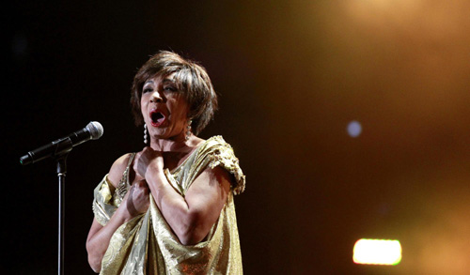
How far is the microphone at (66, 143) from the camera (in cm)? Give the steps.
Edge pixels: (21, 165), (102, 125)
Actual span across the line of sight ≈ 21.4 cm
Apparent span = √((102 − 21)² + (165 − 125)²) = 90 px
Focal length ≈ 2470 px
Distance = focal length × actual span / apparent span = 2470 × 21.4 / 90 = 587.3 cm
